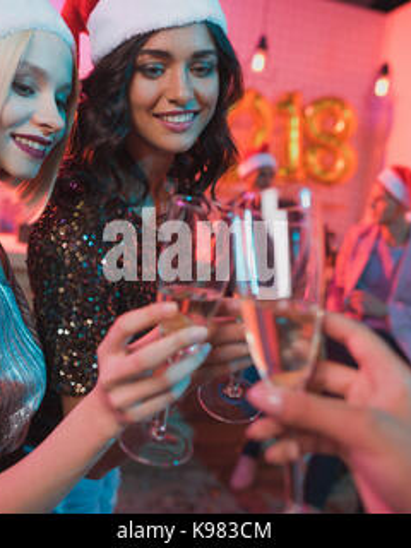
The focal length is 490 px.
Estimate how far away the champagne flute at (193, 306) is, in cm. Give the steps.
Edge pixels: (209, 198), (154, 465)
True size: about 34.3 cm
Apparent size = sqrt((209 - 154)^2 + (465 - 198)^2) = 273 px
Distance = focal length * true size / apparent size = 490 * 34.3 / 273 = 61.6 cm
